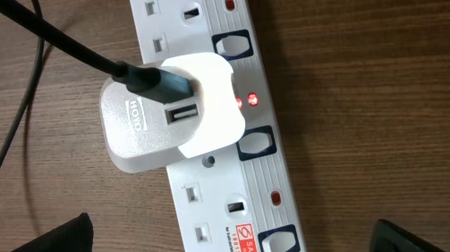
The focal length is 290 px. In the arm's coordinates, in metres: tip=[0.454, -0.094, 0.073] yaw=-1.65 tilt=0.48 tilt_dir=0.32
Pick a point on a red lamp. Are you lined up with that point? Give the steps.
Red lamp: pixel (254, 100)
Spot straight below the gripper: (254, 194)
Gap right in the picture ≈ -0.001 m
Gap up in the picture ≈ 0.050 m
Picture right, in the arm's axes = (cos(yaw), sin(yaw)) = (cos(-1.65), sin(-1.65)) = (-0.079, -0.997)
Picture up, in the arm's axes = (-sin(yaw), cos(yaw)) = (0.997, -0.079)
Move = gap right × picture right + gap up × picture up = -0.001 × (-0.079, -0.997) + 0.050 × (0.997, -0.079) = (0.050, -0.003) m
Target = tip + move = (0.454, -0.094) + (0.050, -0.003) = (0.504, -0.097) m
Length of the move = √(0.050² + (-0.003)²) = 0.050 m
Lined up (within 0.02 m)? 0.050 ≥ 0.02, so no
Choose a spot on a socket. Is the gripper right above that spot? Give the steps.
Socket: pixel (217, 191)
Spot straight below the gripper: (254, 194)
Gap right in the picture ≈ -0.020 m
Gap up in the picture ≈ 0.000 m
Picture right, in the arm's axes = (cos(yaw), sin(yaw)) = (cos(-1.65), sin(-1.65)) = (-0.079, -0.997)
Picture up, in the arm's axes = (-sin(yaw), cos(yaw)) = (0.997, -0.079)
Move = gap right × picture right + gap up × picture up = -0.020 × (-0.079, -0.997) + 0.000 × (0.997, -0.079) = (0.002, 0.020) m
Target = tip + move = (0.454, -0.094) + (0.002, 0.020) = (0.456, -0.074) m
Length of the move = √(0.002² + 0.020²) = 0.02010 m
Lined up (within 0.02 m)? 0.02010 ≥ 0.02, so no
